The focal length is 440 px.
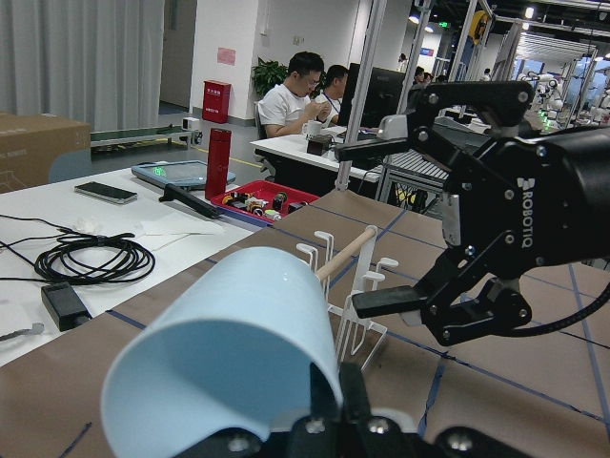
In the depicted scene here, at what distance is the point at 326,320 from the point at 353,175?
1921 mm

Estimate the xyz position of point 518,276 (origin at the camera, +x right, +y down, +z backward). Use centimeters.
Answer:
(12.3, 2.6, -25.8)

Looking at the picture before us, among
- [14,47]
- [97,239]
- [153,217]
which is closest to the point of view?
[97,239]

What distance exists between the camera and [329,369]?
0.14 metres

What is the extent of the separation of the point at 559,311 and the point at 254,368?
0.94 meters

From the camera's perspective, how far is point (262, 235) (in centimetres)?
103.6

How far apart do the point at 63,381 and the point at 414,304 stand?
18.38 inches

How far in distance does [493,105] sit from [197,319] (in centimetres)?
18.5

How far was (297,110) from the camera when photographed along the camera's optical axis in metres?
2.68

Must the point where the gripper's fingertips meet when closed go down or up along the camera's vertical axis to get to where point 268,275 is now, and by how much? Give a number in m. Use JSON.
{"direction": "up", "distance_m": 0.040}

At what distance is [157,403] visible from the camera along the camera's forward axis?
165 mm

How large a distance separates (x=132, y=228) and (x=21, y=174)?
79.28 inches

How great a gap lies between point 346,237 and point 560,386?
1.854ft

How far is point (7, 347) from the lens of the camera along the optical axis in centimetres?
66.6

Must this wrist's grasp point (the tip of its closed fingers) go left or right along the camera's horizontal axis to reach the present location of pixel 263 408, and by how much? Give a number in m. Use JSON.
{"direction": "left", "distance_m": 0.031}

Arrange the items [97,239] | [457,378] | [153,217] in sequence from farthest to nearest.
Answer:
[153,217]
[97,239]
[457,378]

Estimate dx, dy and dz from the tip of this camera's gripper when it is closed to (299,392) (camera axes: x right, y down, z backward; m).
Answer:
(-0.016, 0.012, -0.031)

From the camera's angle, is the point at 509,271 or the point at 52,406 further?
the point at 52,406

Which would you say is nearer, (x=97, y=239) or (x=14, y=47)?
(x=97, y=239)

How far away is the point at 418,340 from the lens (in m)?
0.75

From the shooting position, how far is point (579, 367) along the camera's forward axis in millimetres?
757

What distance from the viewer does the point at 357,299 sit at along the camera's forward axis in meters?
0.28

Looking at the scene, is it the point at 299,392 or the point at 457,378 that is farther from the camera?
the point at 457,378

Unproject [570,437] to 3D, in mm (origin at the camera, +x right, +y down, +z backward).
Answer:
(357, 281, -597)

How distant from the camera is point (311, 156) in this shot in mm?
2157

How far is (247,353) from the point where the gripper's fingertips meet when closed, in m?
0.05

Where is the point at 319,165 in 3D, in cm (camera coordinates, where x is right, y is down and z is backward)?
(5.7, -30.3, -205.1)
